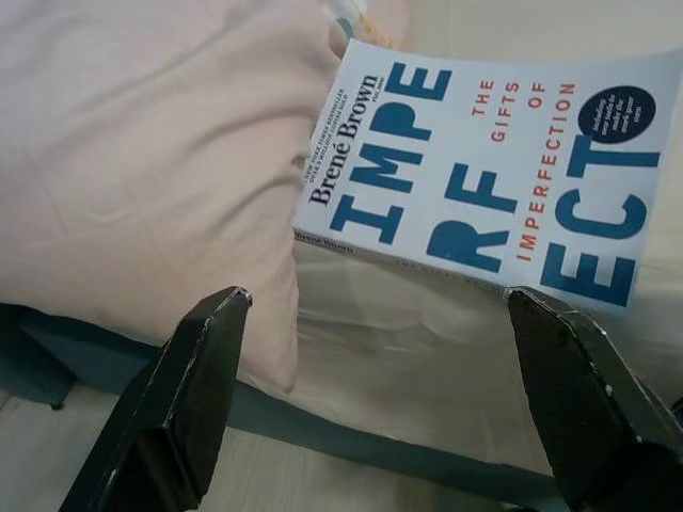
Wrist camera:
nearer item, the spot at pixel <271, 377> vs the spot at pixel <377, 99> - the spot at pixel <271, 377>
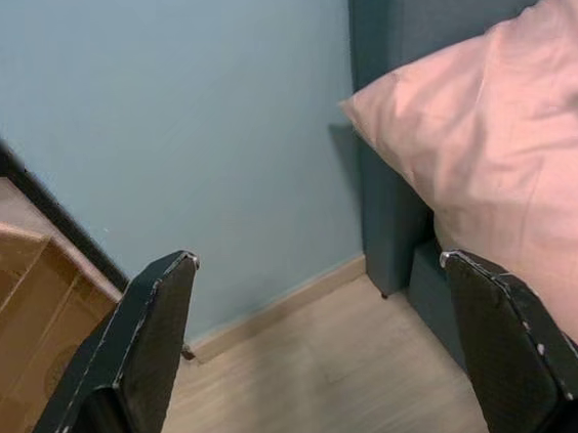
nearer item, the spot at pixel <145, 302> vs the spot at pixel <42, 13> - the spot at pixel <145, 302>
